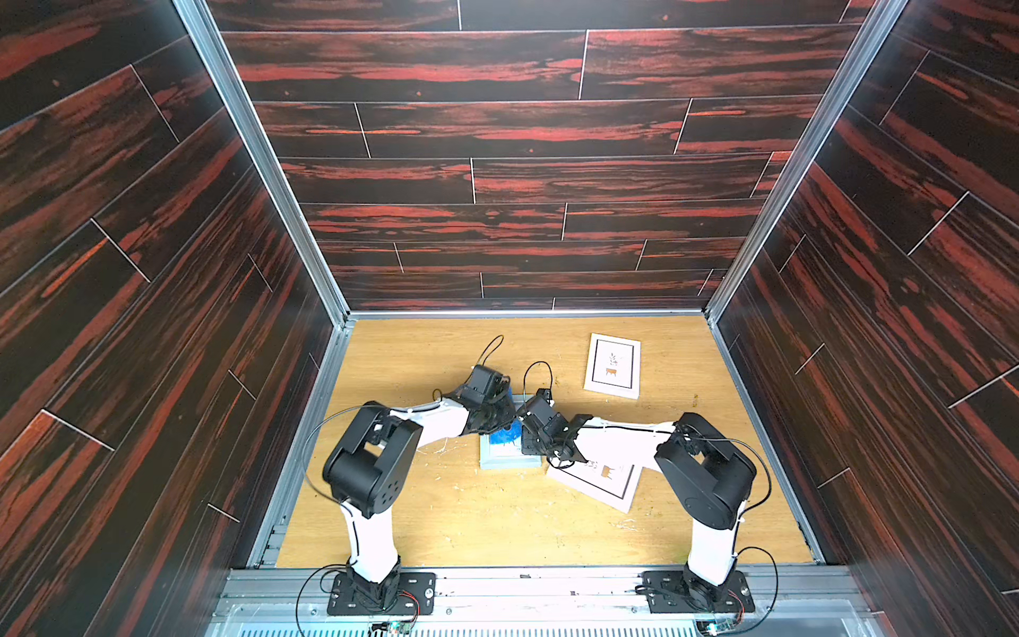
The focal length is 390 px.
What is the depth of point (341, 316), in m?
1.242
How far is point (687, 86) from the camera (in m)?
0.768
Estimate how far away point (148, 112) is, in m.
0.605
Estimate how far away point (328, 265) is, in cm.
112.1
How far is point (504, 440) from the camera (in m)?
0.929
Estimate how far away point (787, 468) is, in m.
0.946
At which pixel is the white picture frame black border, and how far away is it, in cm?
(614, 366), 109.1 cm
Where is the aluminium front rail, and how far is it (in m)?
(471, 601), 0.745 m
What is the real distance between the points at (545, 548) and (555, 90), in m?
0.924
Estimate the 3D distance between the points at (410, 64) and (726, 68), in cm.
60.2
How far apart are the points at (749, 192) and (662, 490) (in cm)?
74.6
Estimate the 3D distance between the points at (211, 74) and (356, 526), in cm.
86.3
